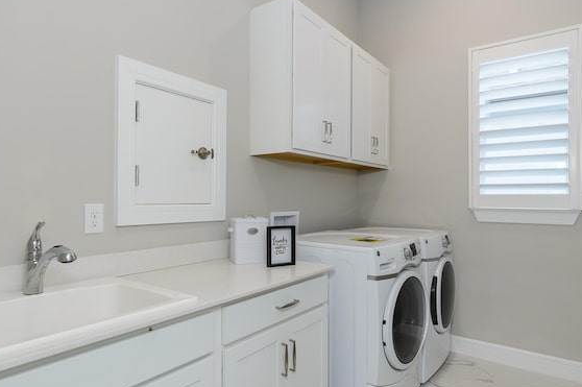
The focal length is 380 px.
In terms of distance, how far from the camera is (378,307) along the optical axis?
1.75m

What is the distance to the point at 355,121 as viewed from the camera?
2582 mm

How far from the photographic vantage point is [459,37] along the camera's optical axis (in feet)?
9.16

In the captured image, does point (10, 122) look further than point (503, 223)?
No

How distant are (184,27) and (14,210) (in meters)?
1.08

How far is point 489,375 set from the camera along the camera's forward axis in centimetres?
244

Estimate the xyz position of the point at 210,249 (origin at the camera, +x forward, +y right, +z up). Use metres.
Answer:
(1.89, -0.41, -0.28)

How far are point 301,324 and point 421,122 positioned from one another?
202cm

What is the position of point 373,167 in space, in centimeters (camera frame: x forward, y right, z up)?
(299, 66, 21)

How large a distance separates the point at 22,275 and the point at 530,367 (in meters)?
2.91

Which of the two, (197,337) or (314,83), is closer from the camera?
(197,337)

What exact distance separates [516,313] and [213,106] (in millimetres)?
2402

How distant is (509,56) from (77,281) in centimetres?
284

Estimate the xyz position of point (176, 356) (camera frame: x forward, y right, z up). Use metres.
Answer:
(1.08, -0.33, -0.47)

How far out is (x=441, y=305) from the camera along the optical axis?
2429 mm

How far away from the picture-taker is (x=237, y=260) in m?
1.82

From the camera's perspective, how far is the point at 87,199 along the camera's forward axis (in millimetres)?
1417

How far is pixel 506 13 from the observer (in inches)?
103

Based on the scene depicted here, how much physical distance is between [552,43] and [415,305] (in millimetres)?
1879

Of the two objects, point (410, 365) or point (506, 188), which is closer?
point (410, 365)

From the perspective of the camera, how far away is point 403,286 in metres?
1.98

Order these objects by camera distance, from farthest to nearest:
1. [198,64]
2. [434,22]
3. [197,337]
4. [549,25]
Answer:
[434,22]
[549,25]
[198,64]
[197,337]

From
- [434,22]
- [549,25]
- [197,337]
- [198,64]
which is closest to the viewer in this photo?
[197,337]
